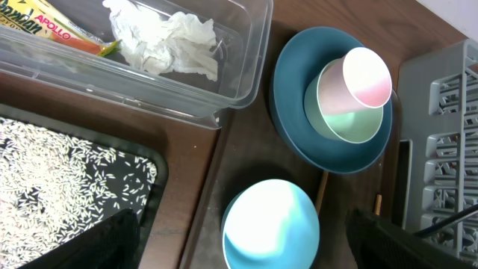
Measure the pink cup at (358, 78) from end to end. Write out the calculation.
Physical size ≈ 8.6 cm
Endpoints: (320, 85), (389, 74)
Apparent size = √((389 - 320)² + (85 - 74)²) = 70 px
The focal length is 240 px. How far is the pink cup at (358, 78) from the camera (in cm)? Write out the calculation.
Distance = focal length · physical size / apparent size = 240 · 8.6 / 70 = 29.5 cm
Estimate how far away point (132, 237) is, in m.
0.095
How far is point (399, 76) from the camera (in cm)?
45.5
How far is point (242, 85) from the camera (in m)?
0.233
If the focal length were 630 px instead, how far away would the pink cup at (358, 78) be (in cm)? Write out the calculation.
Distance = focal length · physical size / apparent size = 630 · 8.6 / 70 = 77.4 cm
